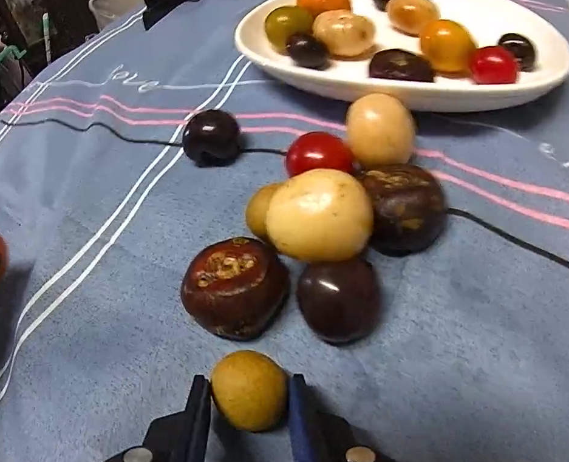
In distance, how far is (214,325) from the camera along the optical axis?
135 millimetres

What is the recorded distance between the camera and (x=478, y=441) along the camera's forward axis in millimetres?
97

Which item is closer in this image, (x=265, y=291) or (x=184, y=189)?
(x=265, y=291)

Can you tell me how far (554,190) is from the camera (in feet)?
0.496

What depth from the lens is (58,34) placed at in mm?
1232

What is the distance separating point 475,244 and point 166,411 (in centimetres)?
14.4

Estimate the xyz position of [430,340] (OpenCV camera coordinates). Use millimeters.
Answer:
(54, 38, 126)

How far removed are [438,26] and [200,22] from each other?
289 mm

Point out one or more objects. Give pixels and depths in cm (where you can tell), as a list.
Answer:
- red tomato (318, 154): 16.6 cm
- small yellow-brown round fruit (250, 400): 10.5 cm
- white oval plate (553, 63)

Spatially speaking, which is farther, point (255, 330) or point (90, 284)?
point (90, 284)

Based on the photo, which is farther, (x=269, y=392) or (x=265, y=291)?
(x=265, y=291)

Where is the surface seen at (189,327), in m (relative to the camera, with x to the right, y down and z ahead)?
(-0.040, 0.040, 0.148)

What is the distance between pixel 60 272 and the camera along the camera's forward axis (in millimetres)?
184

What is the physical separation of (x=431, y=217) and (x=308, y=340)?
69 millimetres

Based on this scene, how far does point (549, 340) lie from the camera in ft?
0.367

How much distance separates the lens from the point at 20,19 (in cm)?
123.3

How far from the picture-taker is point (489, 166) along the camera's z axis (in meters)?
0.170

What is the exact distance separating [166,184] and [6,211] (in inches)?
6.20
